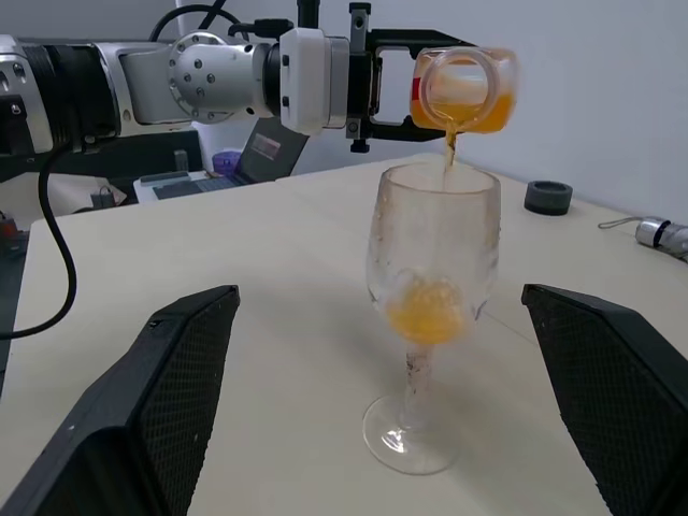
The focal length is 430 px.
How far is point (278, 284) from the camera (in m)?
0.453
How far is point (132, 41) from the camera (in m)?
0.286
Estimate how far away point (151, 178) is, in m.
1.023
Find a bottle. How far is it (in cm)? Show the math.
Pixel: (464, 85)
Edges: (412, 87), (516, 92)
Size in the image = √((516 - 412)² + (92 - 87)²) = 104 px
True size ≈ 5.5 cm
Distance = focal length · true size / size in the image = 430 · 5.5 / 104 = 22.7 cm
